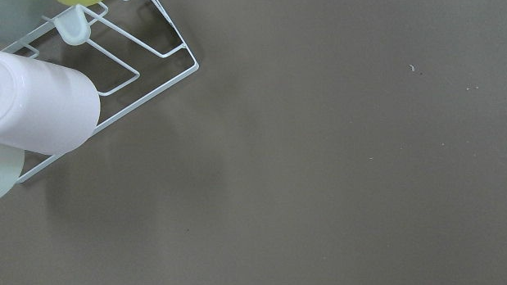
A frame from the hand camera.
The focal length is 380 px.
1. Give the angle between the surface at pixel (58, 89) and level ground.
~81°
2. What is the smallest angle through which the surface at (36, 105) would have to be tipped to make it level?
~80°
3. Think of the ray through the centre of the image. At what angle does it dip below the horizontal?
~86°
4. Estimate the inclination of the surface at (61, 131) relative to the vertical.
~11°
